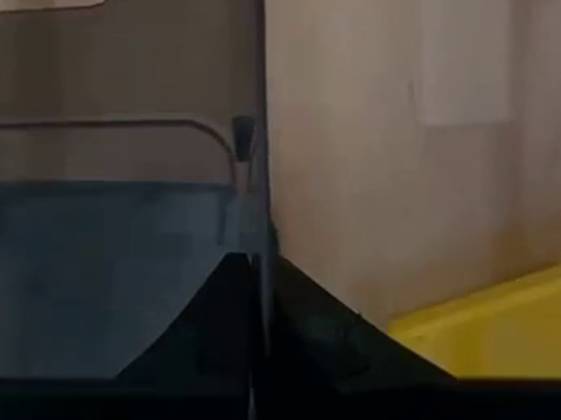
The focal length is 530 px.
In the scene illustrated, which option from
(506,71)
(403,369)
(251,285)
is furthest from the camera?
(506,71)

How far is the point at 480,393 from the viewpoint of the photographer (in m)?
0.039

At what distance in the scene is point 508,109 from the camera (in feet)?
0.903

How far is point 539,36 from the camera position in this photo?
0.887 ft

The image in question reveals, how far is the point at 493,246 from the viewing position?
28.3cm

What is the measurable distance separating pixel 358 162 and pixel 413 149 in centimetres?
2.8

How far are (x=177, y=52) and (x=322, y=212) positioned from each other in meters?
0.114

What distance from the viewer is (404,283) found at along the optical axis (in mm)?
289

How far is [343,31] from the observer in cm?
27.9

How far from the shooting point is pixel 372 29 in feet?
0.911

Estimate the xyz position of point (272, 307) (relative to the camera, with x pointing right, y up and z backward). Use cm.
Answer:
(-0.2, -1.6, -8.6)

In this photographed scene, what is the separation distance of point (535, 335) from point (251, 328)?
244 mm

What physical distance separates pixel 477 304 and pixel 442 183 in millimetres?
71

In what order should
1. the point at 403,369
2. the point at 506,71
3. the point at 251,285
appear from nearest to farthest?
the point at 403,369, the point at 251,285, the point at 506,71

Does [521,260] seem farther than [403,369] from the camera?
Yes

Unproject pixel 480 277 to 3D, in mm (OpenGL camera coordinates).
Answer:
(102, -34, -285)

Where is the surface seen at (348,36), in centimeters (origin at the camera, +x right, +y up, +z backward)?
(3.5, 9.2, -27.9)

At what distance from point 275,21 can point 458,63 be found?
9.6 cm

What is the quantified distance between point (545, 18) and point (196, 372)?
0.275 m

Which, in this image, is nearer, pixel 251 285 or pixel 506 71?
pixel 251 285

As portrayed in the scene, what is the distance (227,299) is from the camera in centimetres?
8.1

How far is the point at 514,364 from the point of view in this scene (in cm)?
28.5

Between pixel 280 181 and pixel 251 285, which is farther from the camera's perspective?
pixel 280 181
